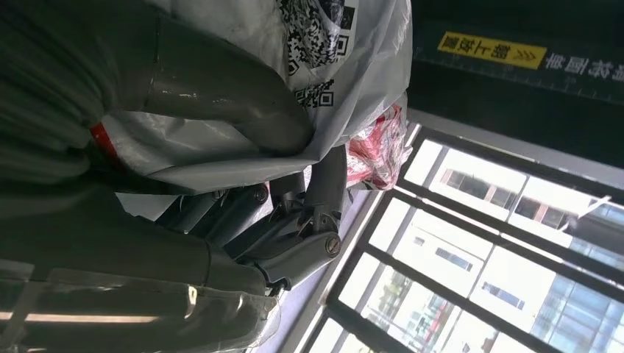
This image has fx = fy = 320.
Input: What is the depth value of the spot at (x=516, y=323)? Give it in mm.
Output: ~2329mm
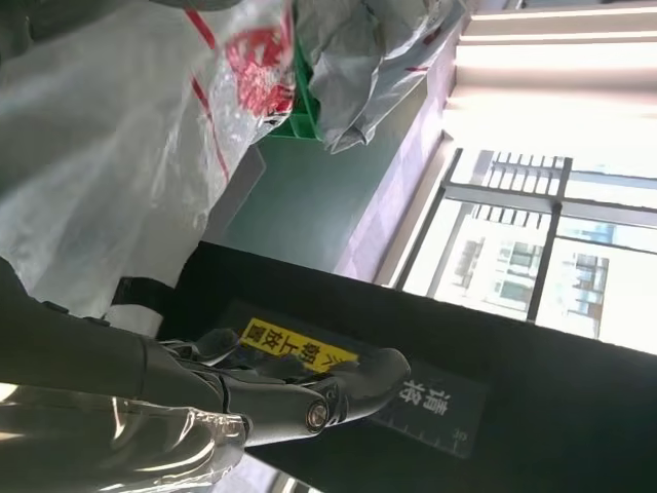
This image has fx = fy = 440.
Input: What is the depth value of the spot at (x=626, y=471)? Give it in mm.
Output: ~240mm
